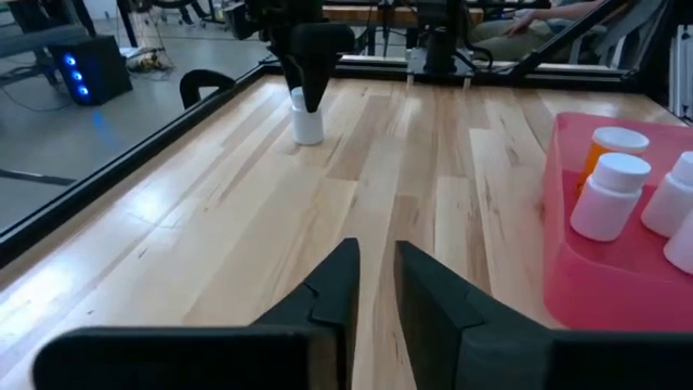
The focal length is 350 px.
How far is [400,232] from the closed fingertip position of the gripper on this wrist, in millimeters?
224

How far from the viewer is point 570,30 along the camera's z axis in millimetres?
611

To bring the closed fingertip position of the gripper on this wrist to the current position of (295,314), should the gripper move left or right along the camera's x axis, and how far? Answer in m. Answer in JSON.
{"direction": "left", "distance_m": 0.020}

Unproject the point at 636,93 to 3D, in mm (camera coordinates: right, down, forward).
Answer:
(521, -190, 629)

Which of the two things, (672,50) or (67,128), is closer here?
(672,50)

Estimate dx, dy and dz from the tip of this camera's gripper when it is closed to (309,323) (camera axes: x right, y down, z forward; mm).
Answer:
(-17, 2, -51)

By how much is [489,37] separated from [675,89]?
5.192 ft

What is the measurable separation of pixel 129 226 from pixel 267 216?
0.135 meters

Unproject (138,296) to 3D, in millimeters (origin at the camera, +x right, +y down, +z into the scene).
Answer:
(-165, 76, 273)

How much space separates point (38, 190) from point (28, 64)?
2048 millimetres

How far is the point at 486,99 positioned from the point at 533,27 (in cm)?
163.7

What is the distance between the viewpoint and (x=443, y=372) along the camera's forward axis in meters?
0.067

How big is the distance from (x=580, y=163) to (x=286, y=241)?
339 mm

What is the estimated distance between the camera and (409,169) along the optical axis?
0.423 m

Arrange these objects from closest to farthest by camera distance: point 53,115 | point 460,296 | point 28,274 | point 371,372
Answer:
point 460,296 → point 371,372 → point 28,274 → point 53,115

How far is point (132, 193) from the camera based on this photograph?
0.390 metres

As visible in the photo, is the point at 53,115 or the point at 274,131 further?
the point at 53,115

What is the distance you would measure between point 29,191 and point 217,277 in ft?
7.657

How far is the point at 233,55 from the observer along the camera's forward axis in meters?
4.286

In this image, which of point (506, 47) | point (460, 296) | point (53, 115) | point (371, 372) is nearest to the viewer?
point (460, 296)

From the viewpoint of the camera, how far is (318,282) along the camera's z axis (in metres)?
0.075

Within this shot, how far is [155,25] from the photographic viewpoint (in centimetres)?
423.0

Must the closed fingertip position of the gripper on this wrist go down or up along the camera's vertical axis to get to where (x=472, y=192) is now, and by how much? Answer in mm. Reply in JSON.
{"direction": "up", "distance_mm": 26}

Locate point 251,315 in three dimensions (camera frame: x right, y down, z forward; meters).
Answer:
(-0.071, 0.086, 0.257)

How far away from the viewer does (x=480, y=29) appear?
202.8 cm

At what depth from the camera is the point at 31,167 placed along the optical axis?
2.141m

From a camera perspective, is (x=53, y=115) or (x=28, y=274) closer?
(x=28, y=274)
